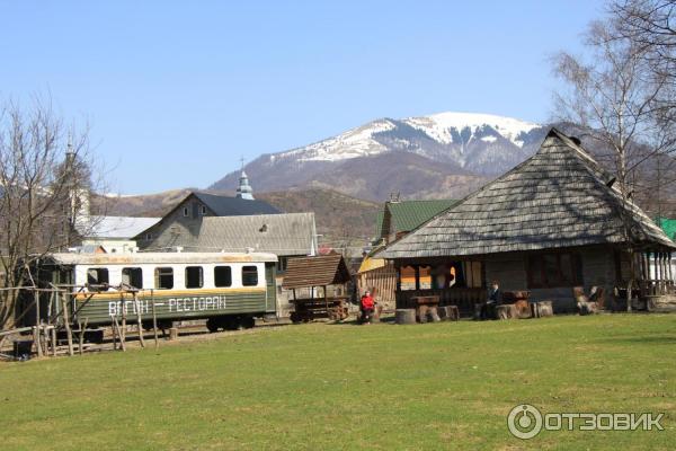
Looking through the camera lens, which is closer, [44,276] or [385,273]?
[44,276]

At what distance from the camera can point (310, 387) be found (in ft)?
49.2

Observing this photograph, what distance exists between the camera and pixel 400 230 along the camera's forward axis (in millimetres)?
65812

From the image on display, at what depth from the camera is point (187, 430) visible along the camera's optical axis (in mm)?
11695

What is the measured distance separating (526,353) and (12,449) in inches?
418

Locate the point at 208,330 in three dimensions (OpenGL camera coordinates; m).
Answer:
(-5.31, -4.34, -36.03)

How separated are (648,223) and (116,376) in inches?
921

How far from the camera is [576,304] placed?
103 ft

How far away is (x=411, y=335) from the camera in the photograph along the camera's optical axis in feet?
83.6

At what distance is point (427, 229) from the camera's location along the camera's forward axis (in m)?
35.2

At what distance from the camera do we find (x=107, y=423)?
12.7 metres

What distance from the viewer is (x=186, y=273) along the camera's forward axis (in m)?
33.8

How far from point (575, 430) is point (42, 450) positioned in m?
6.55

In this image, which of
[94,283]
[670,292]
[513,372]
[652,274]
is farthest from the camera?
[652,274]

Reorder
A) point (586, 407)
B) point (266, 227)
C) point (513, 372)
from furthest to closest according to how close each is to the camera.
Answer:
1. point (266, 227)
2. point (513, 372)
3. point (586, 407)

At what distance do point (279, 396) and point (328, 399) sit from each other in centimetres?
106

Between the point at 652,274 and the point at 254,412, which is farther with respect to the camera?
the point at 652,274

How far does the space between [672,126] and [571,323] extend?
9.73 meters

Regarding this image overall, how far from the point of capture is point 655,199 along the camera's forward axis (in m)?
48.9

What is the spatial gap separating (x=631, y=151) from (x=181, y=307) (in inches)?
1008

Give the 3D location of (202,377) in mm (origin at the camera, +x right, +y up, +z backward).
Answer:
(-2749, -3068, -17719)

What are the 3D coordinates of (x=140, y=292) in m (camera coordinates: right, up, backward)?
(-7.29, -2.47, -32.28)

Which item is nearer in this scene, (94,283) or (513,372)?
(513,372)
